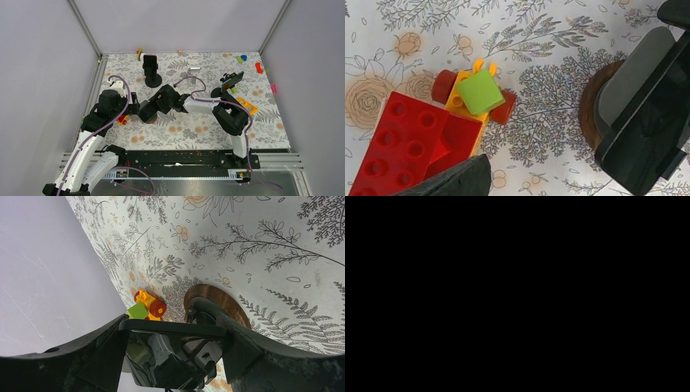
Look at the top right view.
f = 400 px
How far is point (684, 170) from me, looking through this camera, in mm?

327

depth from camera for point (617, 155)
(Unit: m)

0.235

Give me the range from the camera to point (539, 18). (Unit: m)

0.351

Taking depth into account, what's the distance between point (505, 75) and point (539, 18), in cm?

5.8

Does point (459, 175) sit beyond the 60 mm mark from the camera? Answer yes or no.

yes

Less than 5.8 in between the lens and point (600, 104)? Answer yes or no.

no

